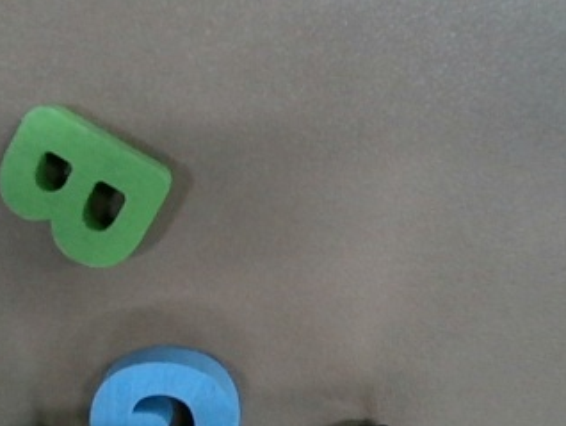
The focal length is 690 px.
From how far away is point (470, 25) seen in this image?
13.7 cm

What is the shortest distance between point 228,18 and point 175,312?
6.3 centimetres

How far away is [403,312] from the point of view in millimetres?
150

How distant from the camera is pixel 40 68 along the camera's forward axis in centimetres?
13.6

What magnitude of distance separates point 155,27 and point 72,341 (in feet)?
0.228

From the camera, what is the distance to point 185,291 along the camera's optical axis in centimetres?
14.7

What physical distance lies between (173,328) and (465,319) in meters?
0.063

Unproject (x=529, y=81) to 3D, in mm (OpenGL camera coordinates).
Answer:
(49, 26, -140)

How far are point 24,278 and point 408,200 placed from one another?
8.3 centimetres

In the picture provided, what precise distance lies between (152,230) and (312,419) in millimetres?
55

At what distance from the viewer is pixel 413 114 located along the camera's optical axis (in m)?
0.141

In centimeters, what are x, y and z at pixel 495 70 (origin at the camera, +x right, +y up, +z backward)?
(4.2, 2.9, -13.9)

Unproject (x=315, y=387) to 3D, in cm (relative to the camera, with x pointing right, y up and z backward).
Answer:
(0.7, -3.8, -15.3)

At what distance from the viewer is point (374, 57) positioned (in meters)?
0.138

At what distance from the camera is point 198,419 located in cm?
14.5

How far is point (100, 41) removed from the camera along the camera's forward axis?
13.6 centimetres

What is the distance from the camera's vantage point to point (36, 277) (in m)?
0.145

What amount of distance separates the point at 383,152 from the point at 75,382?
0.083 metres
